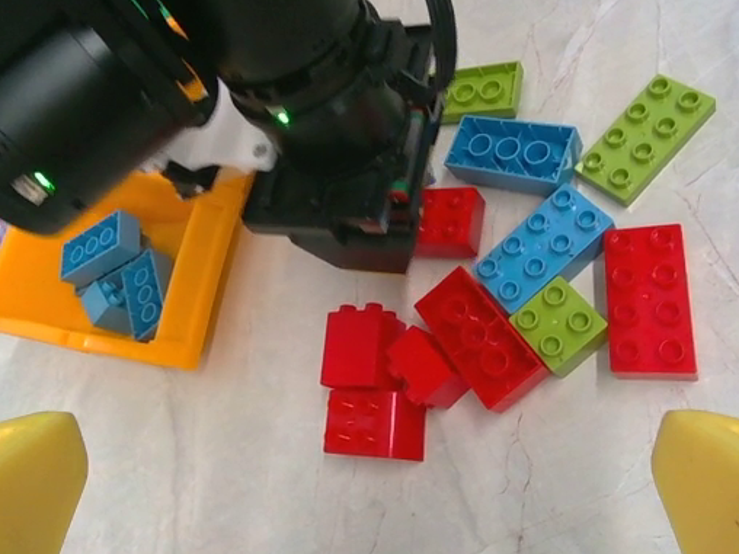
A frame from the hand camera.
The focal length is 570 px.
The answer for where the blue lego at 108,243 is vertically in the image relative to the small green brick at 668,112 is down.
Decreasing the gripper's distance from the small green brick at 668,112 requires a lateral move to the right.
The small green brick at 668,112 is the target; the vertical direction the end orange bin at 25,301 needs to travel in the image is up.
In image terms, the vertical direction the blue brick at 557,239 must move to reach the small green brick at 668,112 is up.
